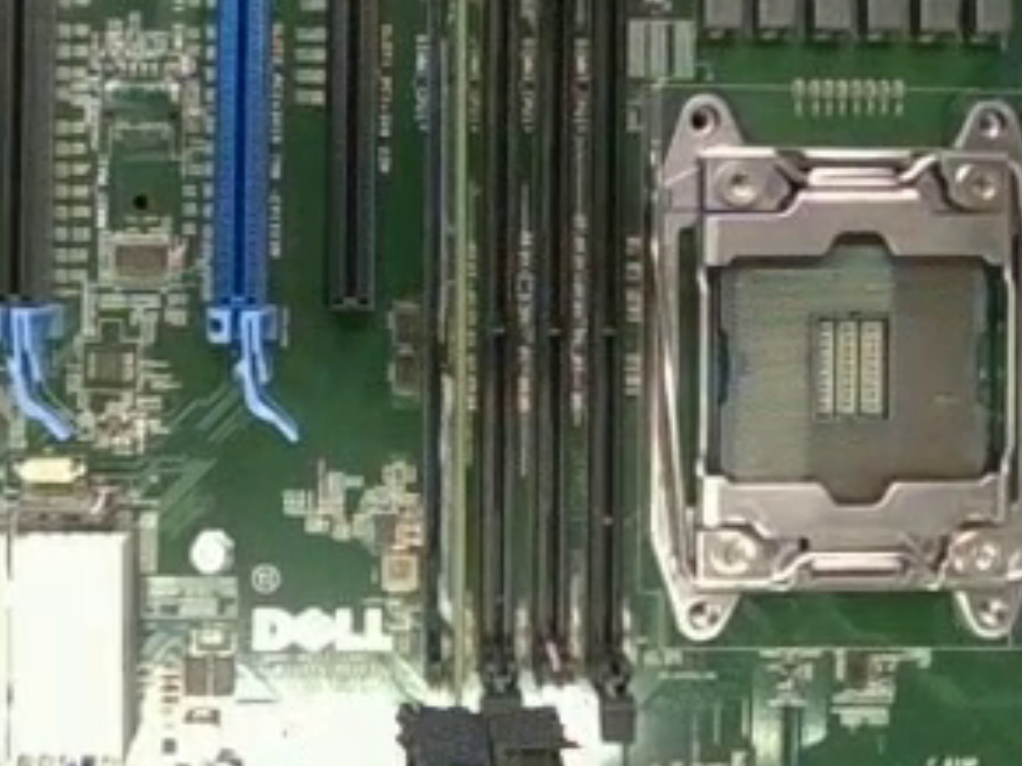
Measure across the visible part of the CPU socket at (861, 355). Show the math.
True size ≈ 8.3 cm
Edge pixels: (861, 152), (861, 592)
Size in pixels = 592 - 152 = 440 px
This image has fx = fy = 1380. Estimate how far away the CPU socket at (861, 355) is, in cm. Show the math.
Depth = focal length * true size / size in pixels = 1380 * 8.3 / 440 = 26.0 cm
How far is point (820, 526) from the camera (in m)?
0.26
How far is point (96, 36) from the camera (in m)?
0.26
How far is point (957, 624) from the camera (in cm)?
26.4
